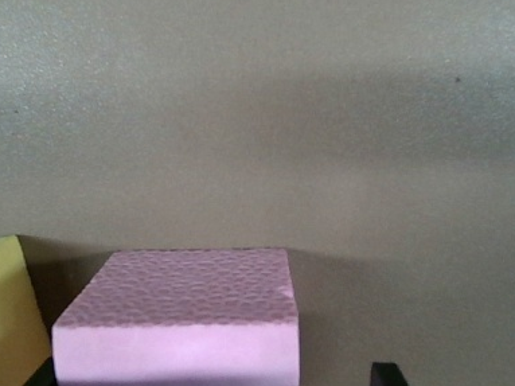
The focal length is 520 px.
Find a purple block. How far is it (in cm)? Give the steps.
Location: (178, 342)
Endpoints: (58, 379), (297, 379)
Apparent span = 297 - 58 = 239 px
Physical span ≈ 5.9 cm
Depth = focal length × physical span / apparent span = 520 × 5.9 / 239 = 12.8 cm
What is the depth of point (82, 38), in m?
0.17
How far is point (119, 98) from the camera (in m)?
0.17
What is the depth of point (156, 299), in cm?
14.1
